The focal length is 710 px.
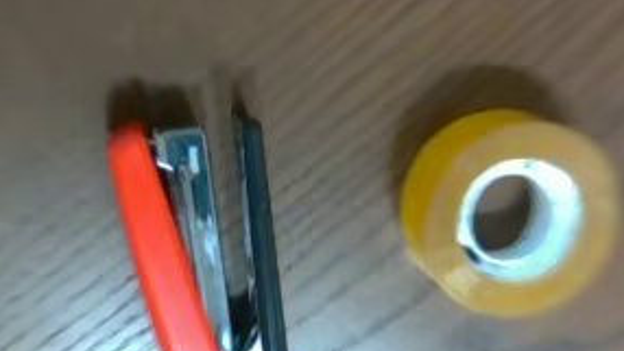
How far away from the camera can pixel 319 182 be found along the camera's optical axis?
0.207 meters

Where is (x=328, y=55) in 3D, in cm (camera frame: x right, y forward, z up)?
(0.3, 19.9, 3.2)

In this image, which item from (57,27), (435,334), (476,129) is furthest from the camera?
(435,334)

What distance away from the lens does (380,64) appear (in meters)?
0.204

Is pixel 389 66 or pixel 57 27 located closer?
pixel 57 27

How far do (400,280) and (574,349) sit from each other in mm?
65

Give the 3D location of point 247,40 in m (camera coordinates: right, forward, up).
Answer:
(-0.018, 0.193, 0.036)

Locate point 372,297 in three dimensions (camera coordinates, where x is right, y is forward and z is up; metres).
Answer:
(0.018, 0.220, -0.037)

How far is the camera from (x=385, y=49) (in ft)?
0.666

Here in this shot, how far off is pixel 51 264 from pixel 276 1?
0.314 ft

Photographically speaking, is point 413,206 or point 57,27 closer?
point 57,27

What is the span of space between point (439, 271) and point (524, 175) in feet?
0.135

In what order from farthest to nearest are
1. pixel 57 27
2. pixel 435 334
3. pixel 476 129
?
pixel 435 334, pixel 476 129, pixel 57 27

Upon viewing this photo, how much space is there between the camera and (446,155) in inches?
7.93

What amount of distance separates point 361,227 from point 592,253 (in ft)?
0.204

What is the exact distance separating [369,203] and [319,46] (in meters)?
0.047

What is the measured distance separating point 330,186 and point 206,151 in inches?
1.64

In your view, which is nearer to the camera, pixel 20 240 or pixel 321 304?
pixel 20 240

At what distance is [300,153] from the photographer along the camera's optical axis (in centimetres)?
20.4

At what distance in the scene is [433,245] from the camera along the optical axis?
20.1 centimetres

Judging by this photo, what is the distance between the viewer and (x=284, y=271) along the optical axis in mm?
211

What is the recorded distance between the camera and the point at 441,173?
7.79 inches

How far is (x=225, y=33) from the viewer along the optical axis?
191 mm
